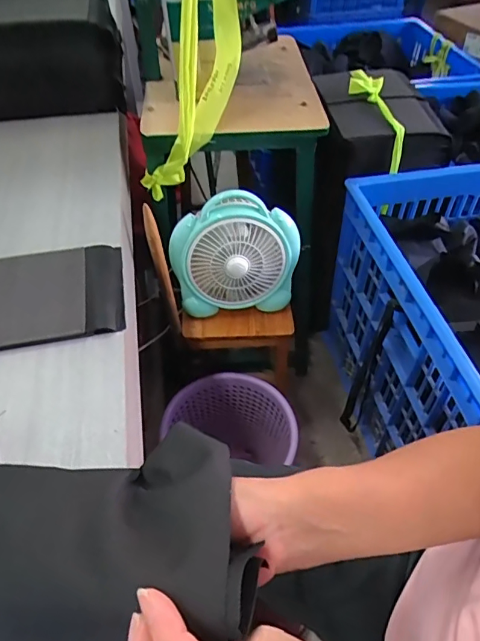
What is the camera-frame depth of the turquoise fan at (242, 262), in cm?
92.3
